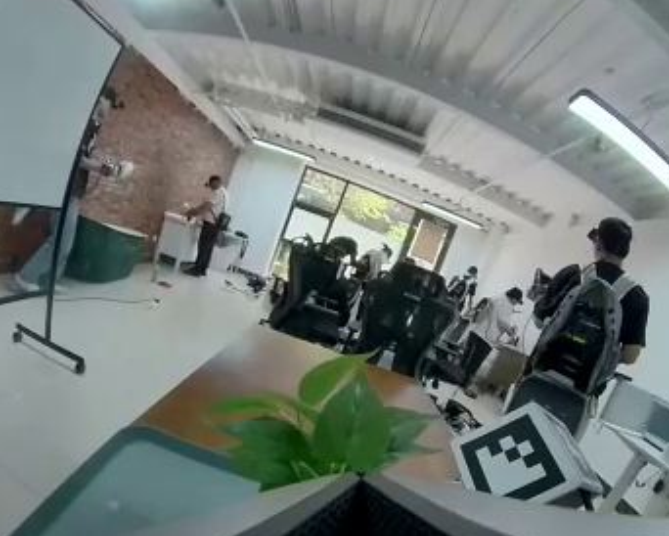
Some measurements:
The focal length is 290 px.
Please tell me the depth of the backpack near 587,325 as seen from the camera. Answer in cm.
~93.8 cm.

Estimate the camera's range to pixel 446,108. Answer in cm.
~270.2 cm.

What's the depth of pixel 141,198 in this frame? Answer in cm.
~368.0 cm.

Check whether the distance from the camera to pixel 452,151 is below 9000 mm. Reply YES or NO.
YES.

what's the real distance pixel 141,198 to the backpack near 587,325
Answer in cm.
~466.6 cm.

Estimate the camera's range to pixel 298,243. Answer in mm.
~2275 mm.

